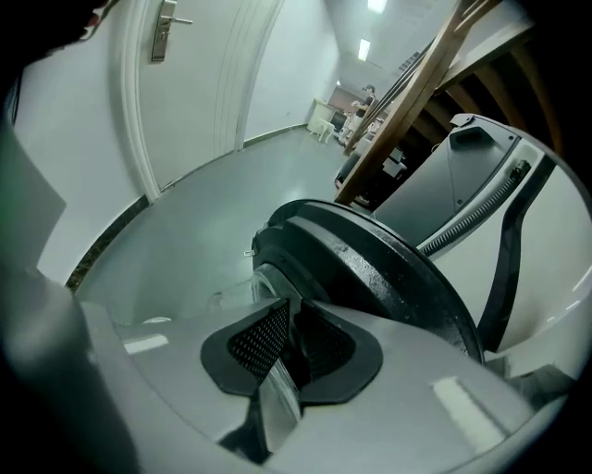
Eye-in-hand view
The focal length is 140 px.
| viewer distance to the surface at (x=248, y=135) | 1.4 metres |
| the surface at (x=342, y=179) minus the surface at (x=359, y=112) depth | -0.6 metres |
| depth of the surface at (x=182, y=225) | 0.7 metres |
